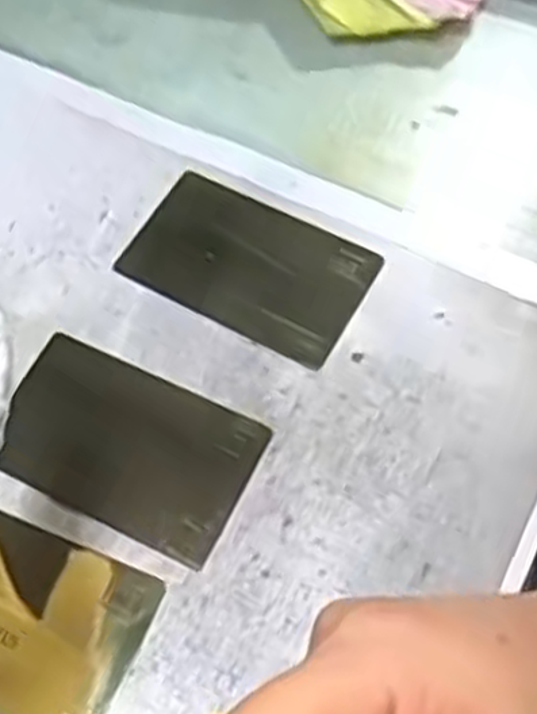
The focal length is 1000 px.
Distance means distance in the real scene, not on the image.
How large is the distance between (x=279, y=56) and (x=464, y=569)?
23.0 cm

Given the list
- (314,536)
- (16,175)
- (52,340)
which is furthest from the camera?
(16,175)

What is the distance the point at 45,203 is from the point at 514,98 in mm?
194

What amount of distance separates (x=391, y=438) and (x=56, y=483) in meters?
0.109

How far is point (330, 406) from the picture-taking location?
0.333 meters

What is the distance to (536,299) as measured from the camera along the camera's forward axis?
0.355 m

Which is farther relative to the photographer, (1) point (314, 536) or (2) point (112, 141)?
(2) point (112, 141)

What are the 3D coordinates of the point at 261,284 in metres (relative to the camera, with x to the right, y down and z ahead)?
(-0.003, -0.026, 0.358)

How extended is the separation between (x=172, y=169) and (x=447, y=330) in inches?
4.81

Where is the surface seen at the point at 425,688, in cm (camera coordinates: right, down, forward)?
(3.3, 7.1, 22.3)

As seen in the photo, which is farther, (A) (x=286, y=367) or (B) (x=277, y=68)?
(B) (x=277, y=68)

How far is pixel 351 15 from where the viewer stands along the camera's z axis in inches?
16.49

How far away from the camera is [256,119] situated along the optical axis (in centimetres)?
40.1

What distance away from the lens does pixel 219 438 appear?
32.8cm

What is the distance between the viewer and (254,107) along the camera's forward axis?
0.404 metres

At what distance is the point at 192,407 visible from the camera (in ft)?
1.090

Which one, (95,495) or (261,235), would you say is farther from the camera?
(261,235)

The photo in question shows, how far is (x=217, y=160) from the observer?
385 millimetres

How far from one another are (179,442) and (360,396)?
0.062 meters

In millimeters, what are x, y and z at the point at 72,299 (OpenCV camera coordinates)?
(-71, -21, 353)

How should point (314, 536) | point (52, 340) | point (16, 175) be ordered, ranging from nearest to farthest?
point (314, 536), point (52, 340), point (16, 175)

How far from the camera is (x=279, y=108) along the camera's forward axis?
0.404 m

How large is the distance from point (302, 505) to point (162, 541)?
4.5cm
